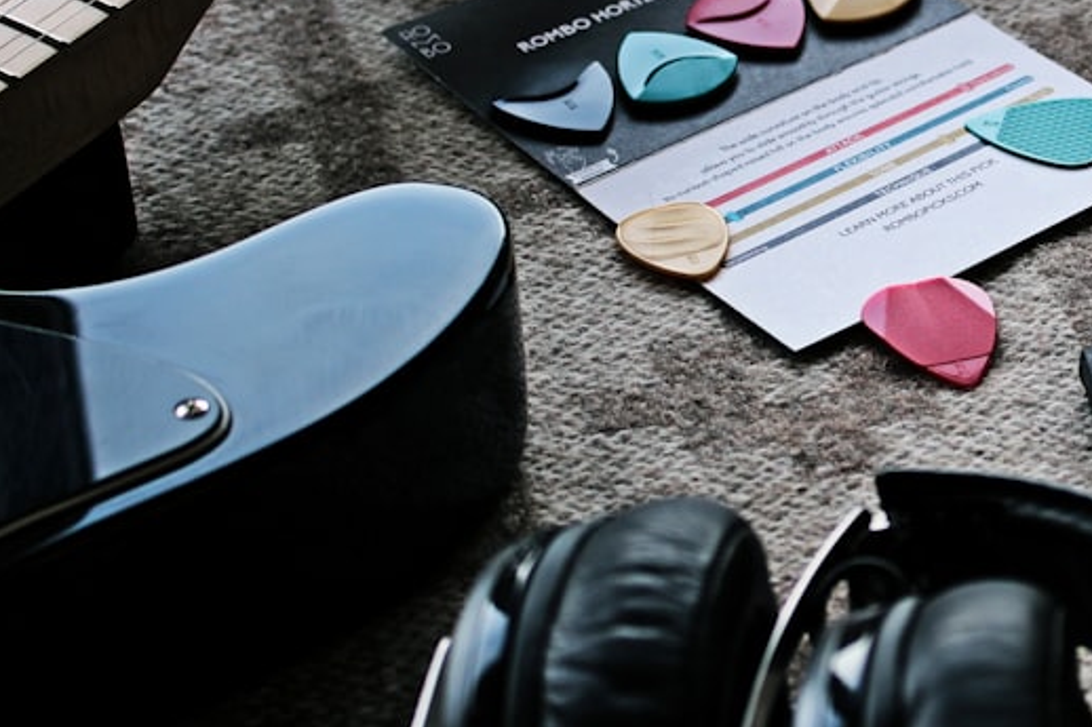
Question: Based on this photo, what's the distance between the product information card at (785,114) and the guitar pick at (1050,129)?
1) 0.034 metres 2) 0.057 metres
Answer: 2)

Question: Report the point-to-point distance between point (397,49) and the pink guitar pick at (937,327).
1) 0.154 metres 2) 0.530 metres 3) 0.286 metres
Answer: 1)

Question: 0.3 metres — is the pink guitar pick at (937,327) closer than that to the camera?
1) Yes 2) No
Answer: 2)

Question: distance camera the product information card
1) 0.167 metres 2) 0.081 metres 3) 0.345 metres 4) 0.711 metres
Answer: 4)

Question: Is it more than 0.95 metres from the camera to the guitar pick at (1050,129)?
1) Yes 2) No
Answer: 2)

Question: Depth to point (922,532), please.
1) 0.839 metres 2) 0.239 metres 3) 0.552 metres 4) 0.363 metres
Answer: 3)

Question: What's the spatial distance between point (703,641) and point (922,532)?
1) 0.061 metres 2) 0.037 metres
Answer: 1)

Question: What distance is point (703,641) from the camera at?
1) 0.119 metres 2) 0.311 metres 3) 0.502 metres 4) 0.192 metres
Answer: 3)

